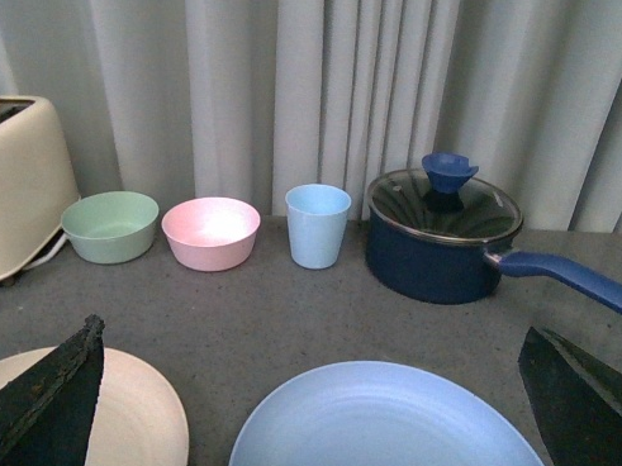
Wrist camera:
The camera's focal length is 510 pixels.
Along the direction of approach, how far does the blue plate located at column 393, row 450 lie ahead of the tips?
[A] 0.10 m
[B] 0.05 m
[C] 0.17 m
C
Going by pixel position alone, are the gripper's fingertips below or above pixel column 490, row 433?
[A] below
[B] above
B
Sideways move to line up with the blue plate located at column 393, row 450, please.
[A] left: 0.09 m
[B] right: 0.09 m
B
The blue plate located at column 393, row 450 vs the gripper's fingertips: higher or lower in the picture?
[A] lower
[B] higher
A
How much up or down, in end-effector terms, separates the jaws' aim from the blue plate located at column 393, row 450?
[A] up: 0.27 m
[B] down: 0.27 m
B
